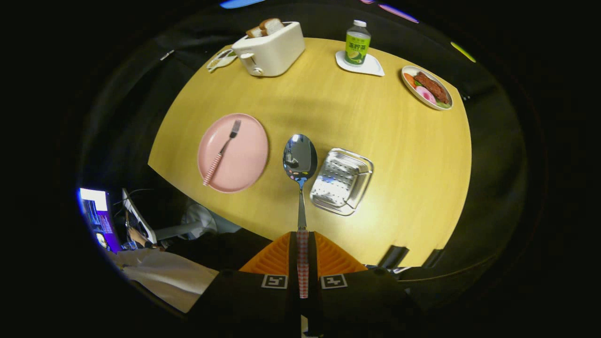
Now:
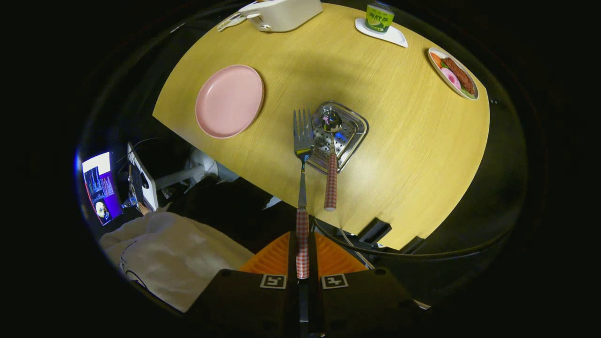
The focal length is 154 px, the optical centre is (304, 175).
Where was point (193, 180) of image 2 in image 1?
[192, 235]
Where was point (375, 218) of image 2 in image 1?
[391, 246]
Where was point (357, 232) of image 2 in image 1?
[377, 262]
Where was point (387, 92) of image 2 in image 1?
[377, 129]
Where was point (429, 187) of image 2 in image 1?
[433, 203]
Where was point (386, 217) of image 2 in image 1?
[401, 242]
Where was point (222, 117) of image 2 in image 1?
[226, 169]
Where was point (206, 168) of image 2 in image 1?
[204, 224]
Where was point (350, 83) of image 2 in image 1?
[344, 126]
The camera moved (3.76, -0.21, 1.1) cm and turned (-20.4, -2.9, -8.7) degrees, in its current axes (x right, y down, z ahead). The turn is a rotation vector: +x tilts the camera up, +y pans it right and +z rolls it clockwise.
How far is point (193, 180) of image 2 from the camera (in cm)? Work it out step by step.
Match in image 1: (192, 235)
Lens distortion: too large to triangulate
Depth ≈ 130.7 cm
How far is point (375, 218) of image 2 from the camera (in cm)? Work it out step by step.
Match in image 1: (391, 246)
Lens distortion: too large to triangulate
Depth ≈ 32.2 cm
